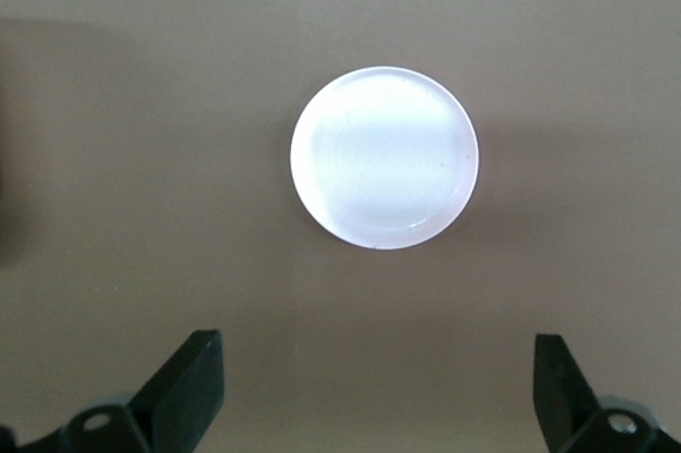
Ignoring left-right and up-down, how far ahead of the fingers along the gripper's axis is the pink plate at (386, 158) in cm? Roughly is fine.
Answer: 38
Is the closest approach of the TCP's axis to the pink plate at (386, 158) within 4.8 cm?
Answer: Yes.
